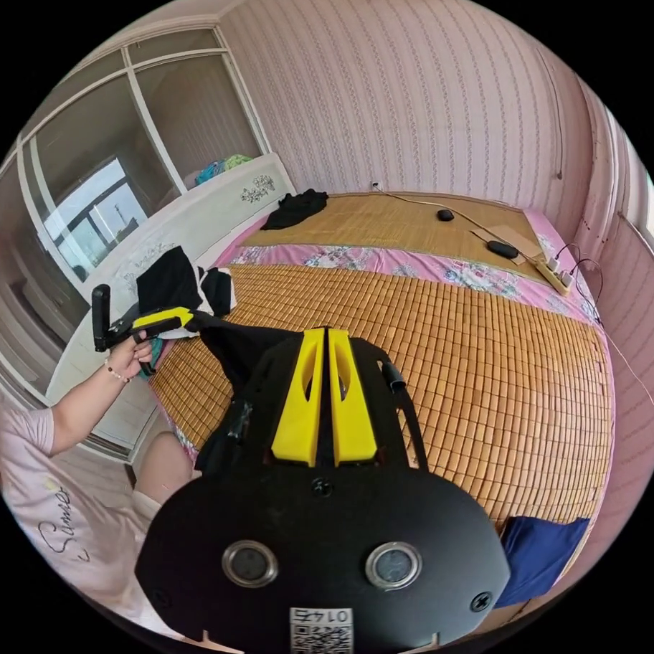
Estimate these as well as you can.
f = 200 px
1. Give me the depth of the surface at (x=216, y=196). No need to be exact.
1.10 m
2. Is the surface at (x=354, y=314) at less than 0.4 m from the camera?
nope
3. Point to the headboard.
(x=193, y=209)
